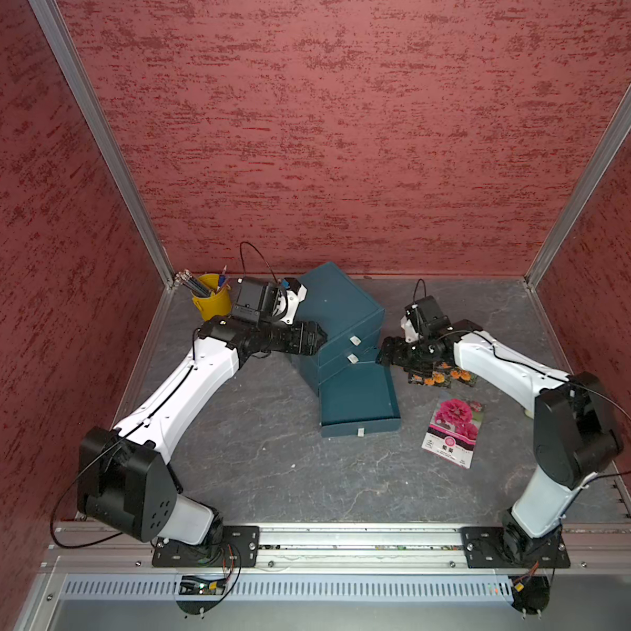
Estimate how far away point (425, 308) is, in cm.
74.2
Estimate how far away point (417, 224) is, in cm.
111.6
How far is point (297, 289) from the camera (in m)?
0.757
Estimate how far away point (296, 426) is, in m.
0.920
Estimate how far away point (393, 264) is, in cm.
123.9
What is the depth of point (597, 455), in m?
0.489
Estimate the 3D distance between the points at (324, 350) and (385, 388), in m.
0.262
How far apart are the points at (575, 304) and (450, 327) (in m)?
0.608
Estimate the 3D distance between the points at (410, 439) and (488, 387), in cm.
26.2
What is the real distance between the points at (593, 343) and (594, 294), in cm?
12.7
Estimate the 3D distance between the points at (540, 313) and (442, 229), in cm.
43.3
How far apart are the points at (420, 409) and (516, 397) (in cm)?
41.6
